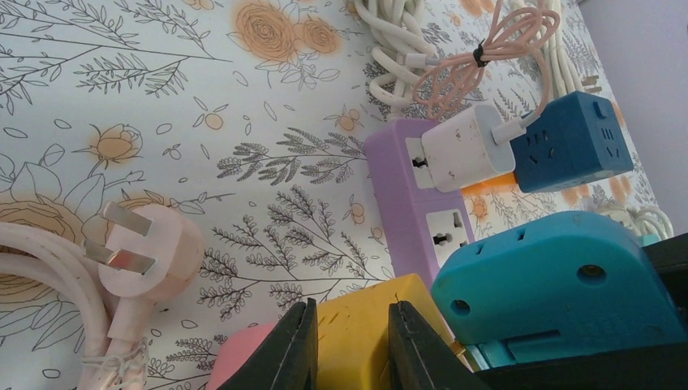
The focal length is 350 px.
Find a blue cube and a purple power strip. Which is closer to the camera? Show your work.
Blue cube: pixel (572, 153), depth ≈ 24.4 cm
Purple power strip: pixel (407, 202), depth ≈ 21.3 cm
Depths: 21.3 < 24.4
Answer: purple power strip
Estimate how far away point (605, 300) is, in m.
0.083
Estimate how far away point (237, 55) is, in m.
0.207
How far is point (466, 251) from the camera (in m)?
0.104
